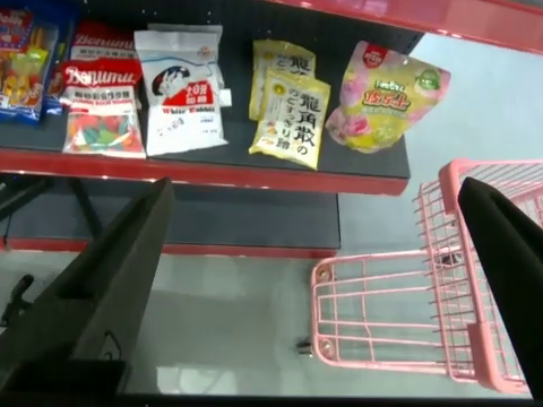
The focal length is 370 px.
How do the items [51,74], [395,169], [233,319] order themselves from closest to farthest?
[51,74], [395,169], [233,319]

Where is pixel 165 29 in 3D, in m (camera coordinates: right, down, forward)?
(-0.196, -0.322, 0.695)

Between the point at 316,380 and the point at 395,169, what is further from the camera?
the point at 316,380

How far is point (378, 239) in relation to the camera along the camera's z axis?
1.22m

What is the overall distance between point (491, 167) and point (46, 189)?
1.01 meters

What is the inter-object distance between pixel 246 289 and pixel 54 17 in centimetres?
78.8

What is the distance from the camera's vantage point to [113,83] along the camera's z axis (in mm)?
626

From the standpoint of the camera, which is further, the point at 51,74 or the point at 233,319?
the point at 233,319

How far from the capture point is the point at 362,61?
0.60m

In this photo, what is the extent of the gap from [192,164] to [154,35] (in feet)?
0.76

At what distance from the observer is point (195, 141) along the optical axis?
25.89 inches

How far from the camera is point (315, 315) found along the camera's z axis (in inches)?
39.64

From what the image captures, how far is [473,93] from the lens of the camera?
156.6 centimetres

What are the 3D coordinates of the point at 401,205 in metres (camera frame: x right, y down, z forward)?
(0.453, 0.007, 1.287)

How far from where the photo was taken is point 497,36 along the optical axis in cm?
38.3

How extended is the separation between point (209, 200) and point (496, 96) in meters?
1.35

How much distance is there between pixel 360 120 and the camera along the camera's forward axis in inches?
26.63
